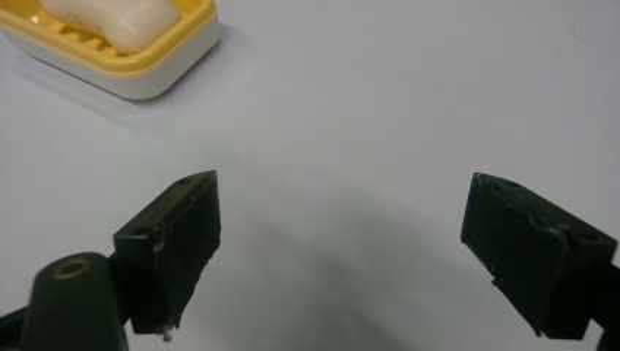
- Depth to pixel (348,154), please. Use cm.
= 20.3
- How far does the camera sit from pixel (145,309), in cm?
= 7.0
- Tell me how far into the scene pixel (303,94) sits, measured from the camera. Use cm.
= 22.7
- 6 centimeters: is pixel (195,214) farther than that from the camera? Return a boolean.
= true
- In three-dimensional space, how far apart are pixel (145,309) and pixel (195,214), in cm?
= 2.4
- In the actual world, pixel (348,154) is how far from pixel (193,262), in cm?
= 13.9
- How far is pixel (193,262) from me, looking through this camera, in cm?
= 8.1
